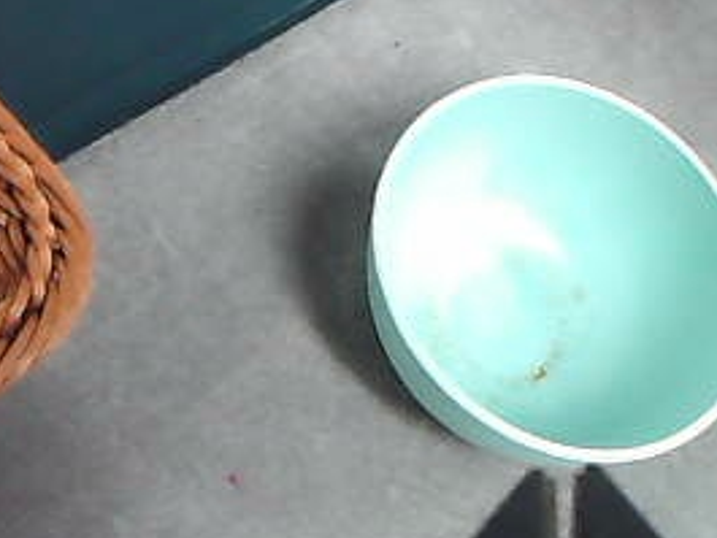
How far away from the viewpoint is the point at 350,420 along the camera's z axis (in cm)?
36.8

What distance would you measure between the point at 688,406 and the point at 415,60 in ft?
0.512

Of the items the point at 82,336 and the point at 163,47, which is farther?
the point at 163,47

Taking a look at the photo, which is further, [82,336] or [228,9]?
[228,9]

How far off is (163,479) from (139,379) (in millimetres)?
29

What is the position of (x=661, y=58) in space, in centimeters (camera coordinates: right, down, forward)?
(11.6, -8.2, 46.2)

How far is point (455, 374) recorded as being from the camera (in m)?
0.378

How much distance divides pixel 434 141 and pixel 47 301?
120 mm

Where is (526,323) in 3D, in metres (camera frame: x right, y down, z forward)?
(0.054, 0.018, 0.398)

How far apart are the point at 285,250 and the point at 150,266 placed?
40 millimetres

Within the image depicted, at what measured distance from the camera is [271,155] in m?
0.397

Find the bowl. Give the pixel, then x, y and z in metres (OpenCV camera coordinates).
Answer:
(566,269), at (0.069, 0.000, 0.408)

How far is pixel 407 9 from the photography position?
435mm

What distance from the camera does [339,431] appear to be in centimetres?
36.6

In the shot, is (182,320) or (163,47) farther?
(163,47)

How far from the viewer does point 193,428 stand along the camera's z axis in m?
0.355

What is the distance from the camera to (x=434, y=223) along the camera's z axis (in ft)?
1.317

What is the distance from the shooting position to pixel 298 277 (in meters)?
0.382
